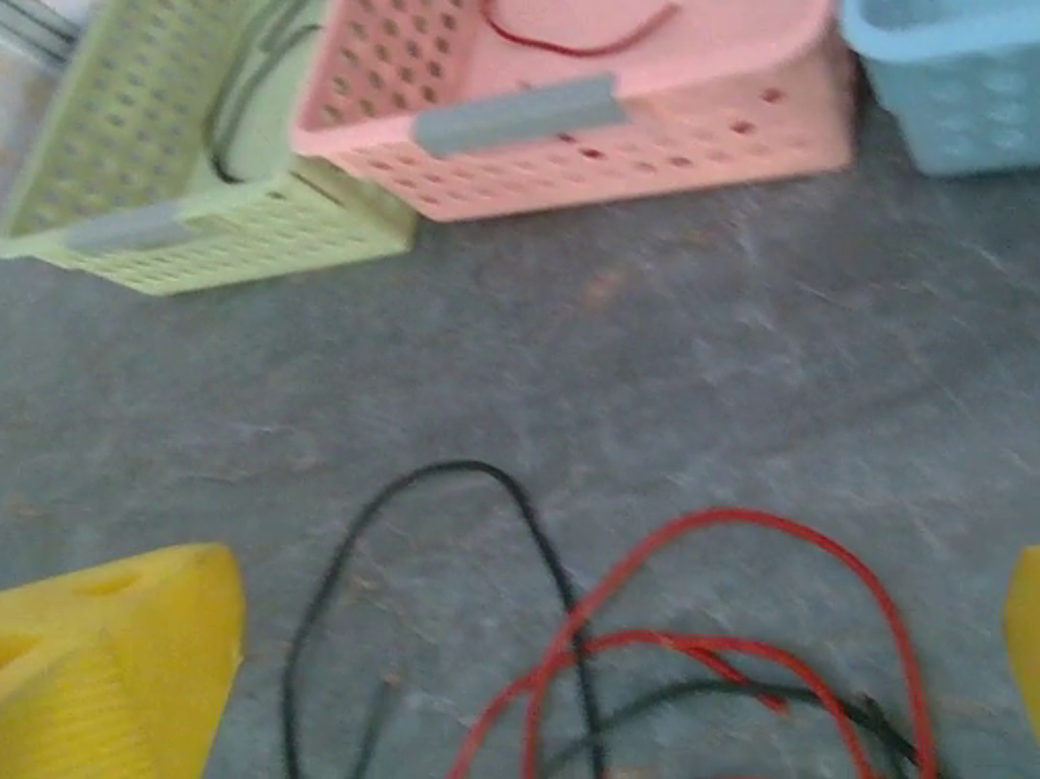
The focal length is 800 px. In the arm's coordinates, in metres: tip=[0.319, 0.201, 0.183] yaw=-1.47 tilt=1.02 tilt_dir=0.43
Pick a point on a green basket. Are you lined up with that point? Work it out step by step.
Green basket: at (154, 226)
Going straight down, the gripper lands at: (898, 652)
Gap right in the image ≈ -0.263 m
Gap up in the image ≈ 0.164 m
Image right, in the arm's axes = (cos(yaw), sin(yaw)) = (cos(-1.47), sin(-1.47)) = (0.101, -0.995)
Image up, in the arm's axes = (-sin(yaw), cos(yaw)) = (0.995, 0.101)
Move = gap right × image right + gap up × image up = -0.263 × (0.101, -0.995) + 0.164 × (0.995, 0.101) = (0.137, 0.278) m
Target = tip + move = (0.319, 0.201) + (0.137, 0.278) = (0.456, 0.479) m
Length of the move = √(0.137² + 0.278²) = 0.310 m
Lined up (within 0.02 m)? 0.310 ≥ 0.02, so no
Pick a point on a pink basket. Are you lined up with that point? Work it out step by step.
Pink basket: at (474, 124)
Going straight down, the gripper lands at: (898, 652)
Gap right in the image ≈ -0.097 m
Gap up in the image ≈ 0.158 m
Image right, in the arm's axes = (cos(yaw), sin(yaw)) = (cos(-1.47), sin(-1.47)) = (0.101, -0.995)
Image up, in the arm's axes = (-sin(yaw), cos(yaw)) = (0.995, 0.101)
Move = gap right × image right + gap up × image up = -0.097 × (0.101, -0.995) + 0.158 × (0.995, 0.101) = (0.147, 0.112) m
Target = tip + move = (0.319, 0.201) + (0.147, 0.112) = (0.466, 0.313) m
Length of the move = √(0.147² + 0.112²) = 0.185 m
Lined up (within 0.02 m)? 0.185 ≥ 0.02, so no
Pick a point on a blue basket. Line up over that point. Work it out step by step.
Blue basket: at (1026, 37)
Going straight down, the gripper lands at: (898, 652)
Gap right in the image ≈ 0.065 m
Gap up in the image ≈ 0.126 m
Image right, in the arm's axes = (cos(yaw), sin(yaw)) = (cos(-1.47), sin(-1.47)) = (0.101, -0.995)
Image up, in the arm's axes = (-sin(yaw), cos(yaw)) = (0.995, 0.101)
Move = gap right × image right + gap up × image up = 0.065 × (0.101, -0.995) + 0.126 × (0.995, 0.101) = (0.132, -0.052) m
Target = tip + move = (0.319, 0.201) + (0.132, -0.052) = (0.451, 0.149) m
Length of the move = √(0.132² + (-0.052)²) = 0.142 m
Already lined up (within 0.02 m)? 0.142 ≥ 0.02, so no
